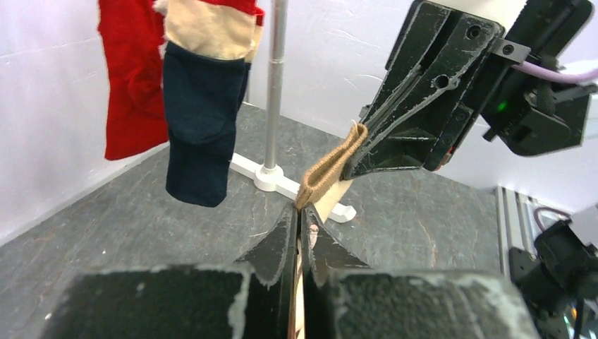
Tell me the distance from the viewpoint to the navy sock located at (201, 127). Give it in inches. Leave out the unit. 12.1
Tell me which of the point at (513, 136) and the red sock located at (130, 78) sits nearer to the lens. point at (513, 136)
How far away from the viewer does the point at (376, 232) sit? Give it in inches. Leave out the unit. 22.2
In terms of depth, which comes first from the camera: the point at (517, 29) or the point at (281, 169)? point at (517, 29)
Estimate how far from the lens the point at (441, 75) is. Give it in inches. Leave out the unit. 7.1
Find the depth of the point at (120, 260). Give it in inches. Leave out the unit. 17.5
